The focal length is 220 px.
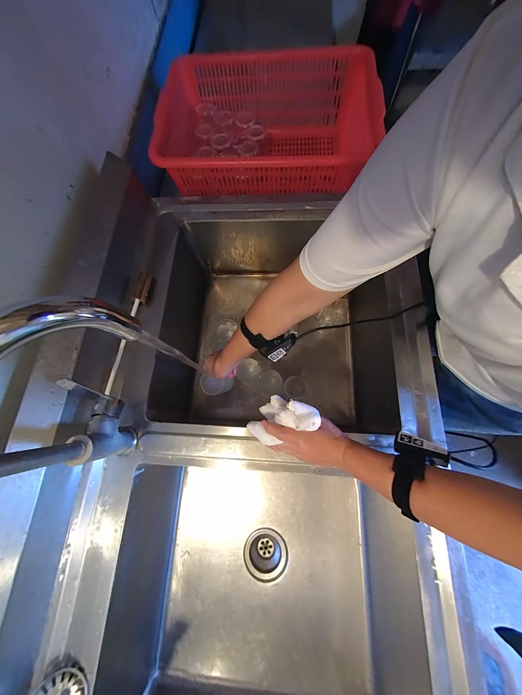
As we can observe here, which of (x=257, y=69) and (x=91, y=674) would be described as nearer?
(x=91, y=674)

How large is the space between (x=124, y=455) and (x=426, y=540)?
57.5 centimetres

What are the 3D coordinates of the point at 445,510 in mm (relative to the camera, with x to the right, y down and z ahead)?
(215, 190, 258)

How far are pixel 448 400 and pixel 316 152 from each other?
930mm

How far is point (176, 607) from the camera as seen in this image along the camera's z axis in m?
0.56

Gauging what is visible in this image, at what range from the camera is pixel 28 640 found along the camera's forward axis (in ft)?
1.10

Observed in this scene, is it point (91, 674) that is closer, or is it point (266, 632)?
point (91, 674)

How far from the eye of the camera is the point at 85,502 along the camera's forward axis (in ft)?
1.35

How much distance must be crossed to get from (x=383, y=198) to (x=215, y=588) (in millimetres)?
863

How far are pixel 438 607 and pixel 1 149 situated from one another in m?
1.02

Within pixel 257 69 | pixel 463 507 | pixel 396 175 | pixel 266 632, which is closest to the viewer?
pixel 396 175

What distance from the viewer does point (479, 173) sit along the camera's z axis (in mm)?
148

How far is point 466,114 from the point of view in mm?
139

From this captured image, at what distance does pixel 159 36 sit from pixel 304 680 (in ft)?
7.18

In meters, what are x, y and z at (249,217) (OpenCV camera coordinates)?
(-0.031, -0.340, 0.578)

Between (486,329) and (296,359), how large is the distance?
521mm

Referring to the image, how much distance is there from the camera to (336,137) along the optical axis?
80.1cm

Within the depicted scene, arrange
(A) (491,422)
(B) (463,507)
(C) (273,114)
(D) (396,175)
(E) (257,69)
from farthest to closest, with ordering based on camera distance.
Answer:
(C) (273,114), (E) (257,69), (A) (491,422), (B) (463,507), (D) (396,175)

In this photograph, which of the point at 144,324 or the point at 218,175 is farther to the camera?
the point at 218,175

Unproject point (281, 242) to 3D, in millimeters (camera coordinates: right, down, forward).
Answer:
(61, -310, 651)

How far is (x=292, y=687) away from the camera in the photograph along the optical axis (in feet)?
1.63

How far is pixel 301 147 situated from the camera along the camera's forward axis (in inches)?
32.23

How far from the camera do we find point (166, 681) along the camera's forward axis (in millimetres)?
507
